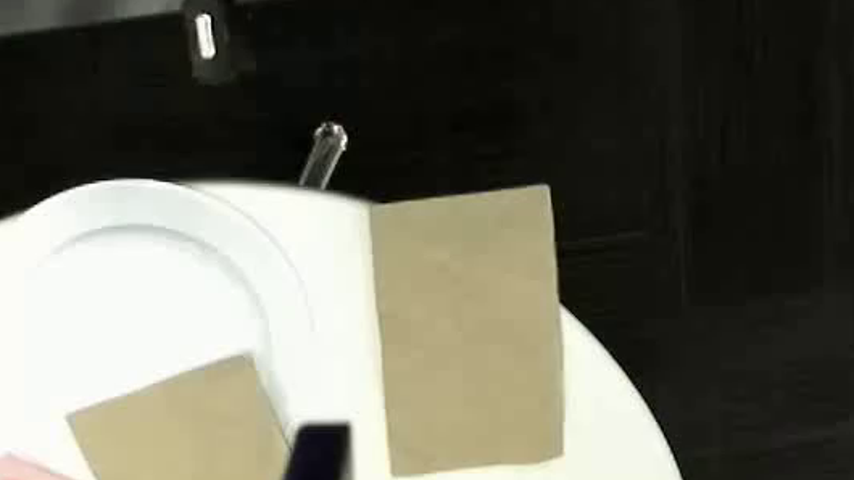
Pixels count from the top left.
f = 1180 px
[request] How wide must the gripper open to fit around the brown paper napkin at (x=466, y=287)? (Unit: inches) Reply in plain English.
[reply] I'd put it at 4.1 inches.
